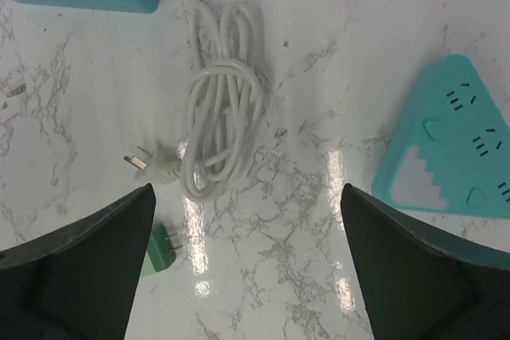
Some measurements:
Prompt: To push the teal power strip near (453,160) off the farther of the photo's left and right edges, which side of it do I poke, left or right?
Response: right

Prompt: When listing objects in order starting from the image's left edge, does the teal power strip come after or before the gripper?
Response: after

